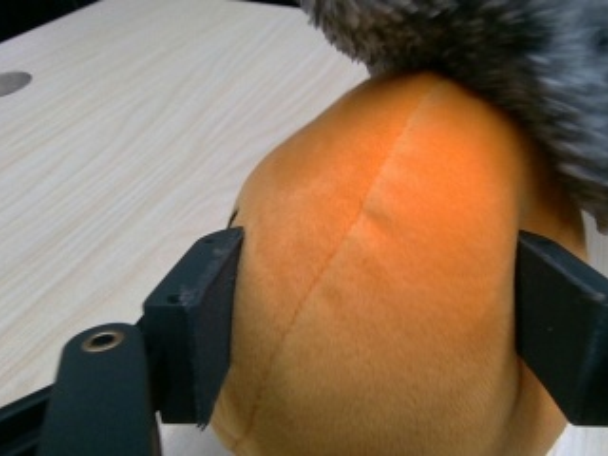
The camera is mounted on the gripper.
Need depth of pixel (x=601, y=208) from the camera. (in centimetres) 10.2 centimetres or so.
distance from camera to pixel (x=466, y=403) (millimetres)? It's roughly 87 millimetres from the lens.
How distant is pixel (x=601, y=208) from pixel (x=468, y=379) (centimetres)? The distance is about 5.9 centimetres.
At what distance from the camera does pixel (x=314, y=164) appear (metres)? It's 0.089 metres away.
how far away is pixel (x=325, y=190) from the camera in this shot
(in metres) Its depth is about 0.083 metres.
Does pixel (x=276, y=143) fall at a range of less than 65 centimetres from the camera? yep
